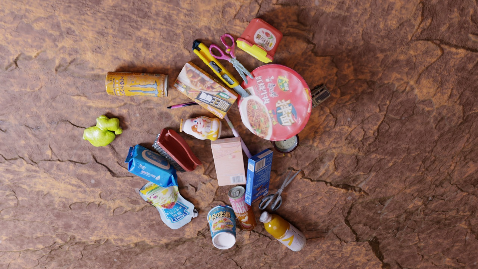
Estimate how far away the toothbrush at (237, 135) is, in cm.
96.9
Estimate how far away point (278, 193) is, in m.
1.059
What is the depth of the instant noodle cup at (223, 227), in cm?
106.9
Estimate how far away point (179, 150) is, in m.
0.917
